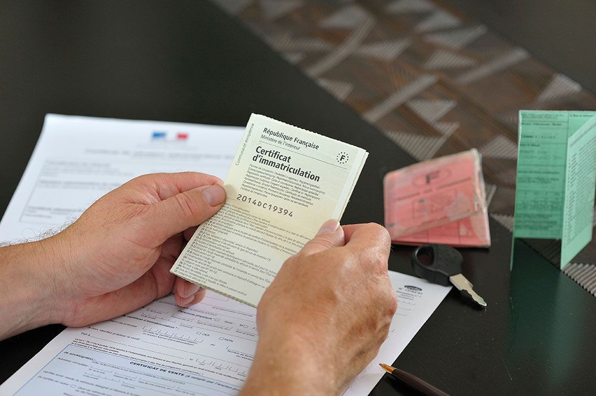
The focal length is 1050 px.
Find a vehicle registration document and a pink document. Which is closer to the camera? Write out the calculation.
Vehicle registration document: at (269, 207), depth ≈ 88.2 cm
Pink document: at (438, 202), depth ≈ 99.8 cm
Comparison: 88.2 < 99.8
Closer: vehicle registration document
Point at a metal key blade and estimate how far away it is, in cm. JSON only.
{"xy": [466, 289], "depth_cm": 91.8}
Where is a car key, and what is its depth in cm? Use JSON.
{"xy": [444, 269], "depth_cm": 93.1}
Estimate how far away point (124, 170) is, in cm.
111.3
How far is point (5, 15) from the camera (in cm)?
142.2
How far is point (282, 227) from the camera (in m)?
0.88
